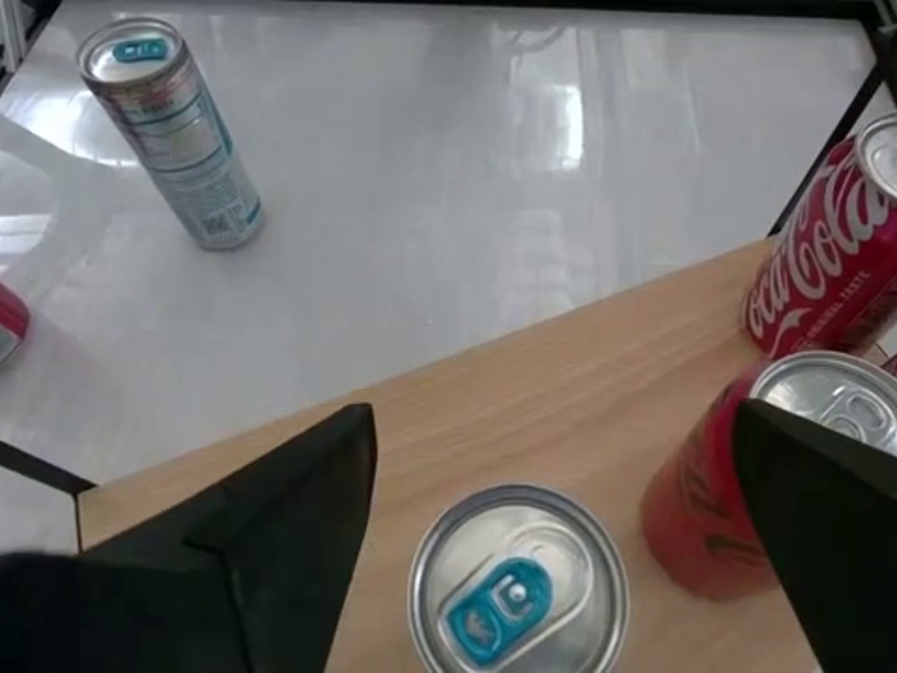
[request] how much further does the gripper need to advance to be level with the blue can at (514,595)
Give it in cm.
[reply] About 1.5 centimeters.
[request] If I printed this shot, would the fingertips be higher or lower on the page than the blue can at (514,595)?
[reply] Higher.
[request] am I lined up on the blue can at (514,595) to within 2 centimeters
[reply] No.
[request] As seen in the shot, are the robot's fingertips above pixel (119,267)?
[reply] No.
